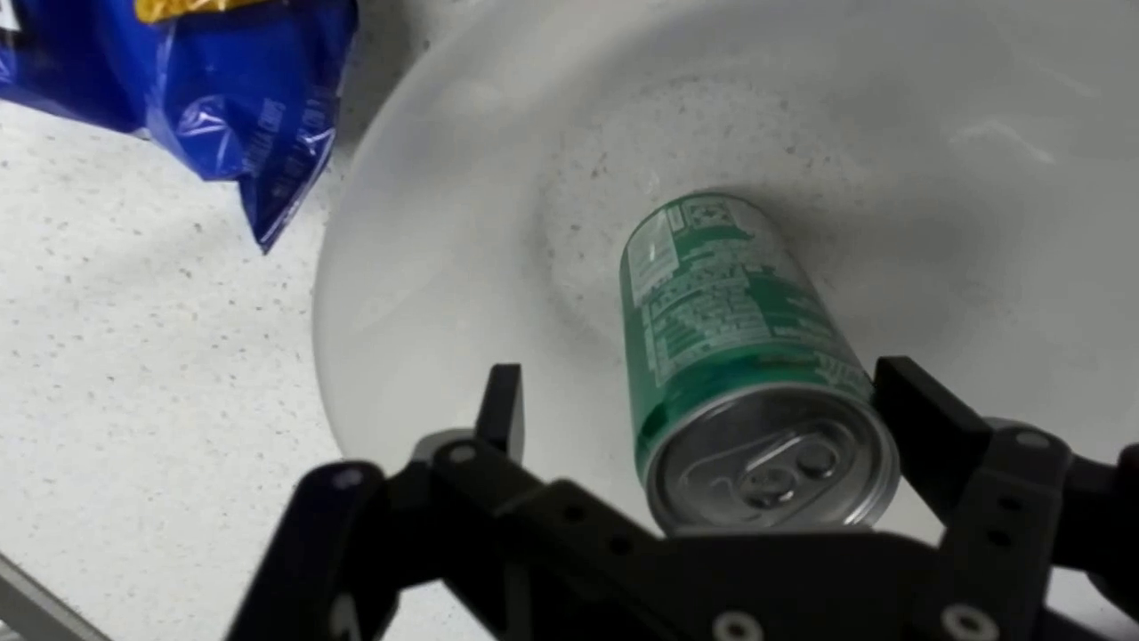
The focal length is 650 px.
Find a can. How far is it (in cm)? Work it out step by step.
Position in the image: (765, 443)
Opposite edges: (627, 372), (852, 352)
Size in the image = √((852 - 627)² + (372 - 352)²) = 226 px
Real size ≈ 5.2 cm
Distance from the camera = focal length · real size / size in the image = 650 · 5.2 / 226 = 15.0 cm
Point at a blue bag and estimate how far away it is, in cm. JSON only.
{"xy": [215, 81], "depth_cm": 15.9}
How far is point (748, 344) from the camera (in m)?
0.139
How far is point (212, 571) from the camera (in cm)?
32.3
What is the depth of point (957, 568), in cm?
7.6
